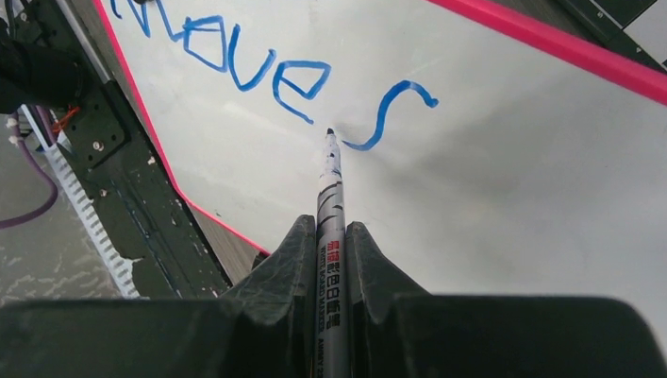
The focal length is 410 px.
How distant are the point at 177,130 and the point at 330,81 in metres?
0.17

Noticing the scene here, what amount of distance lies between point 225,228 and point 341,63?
0.908 feet

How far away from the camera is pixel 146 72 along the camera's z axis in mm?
257

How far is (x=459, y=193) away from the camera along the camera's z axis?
6.89 inches

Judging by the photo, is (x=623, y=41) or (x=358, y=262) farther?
(x=623, y=41)

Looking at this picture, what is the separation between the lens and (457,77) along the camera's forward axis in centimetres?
13.6

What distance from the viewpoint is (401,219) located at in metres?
0.22

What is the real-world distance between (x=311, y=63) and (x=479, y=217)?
99mm

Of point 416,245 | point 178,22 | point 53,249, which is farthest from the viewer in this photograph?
point 53,249

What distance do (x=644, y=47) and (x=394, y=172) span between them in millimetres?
238

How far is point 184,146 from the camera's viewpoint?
1.015ft

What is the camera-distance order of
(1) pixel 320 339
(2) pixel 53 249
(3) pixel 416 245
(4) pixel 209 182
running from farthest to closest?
1. (2) pixel 53 249
2. (4) pixel 209 182
3. (3) pixel 416 245
4. (1) pixel 320 339

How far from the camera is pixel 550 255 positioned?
0.558 feet

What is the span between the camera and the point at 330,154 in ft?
0.55

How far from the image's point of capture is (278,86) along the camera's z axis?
19.3 cm

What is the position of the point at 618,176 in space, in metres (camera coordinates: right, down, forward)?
(0.092, -0.004, 0.129)

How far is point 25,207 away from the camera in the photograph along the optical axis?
19.78 inches

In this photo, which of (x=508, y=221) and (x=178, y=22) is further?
(x=178, y=22)

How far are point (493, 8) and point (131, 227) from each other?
446 millimetres

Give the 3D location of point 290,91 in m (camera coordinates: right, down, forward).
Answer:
(-0.020, -0.046, 0.192)

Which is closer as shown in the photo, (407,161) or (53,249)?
(407,161)

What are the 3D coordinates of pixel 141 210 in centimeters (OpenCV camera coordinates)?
(-21.2, 2.3, 45.2)

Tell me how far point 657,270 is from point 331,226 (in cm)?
12.2
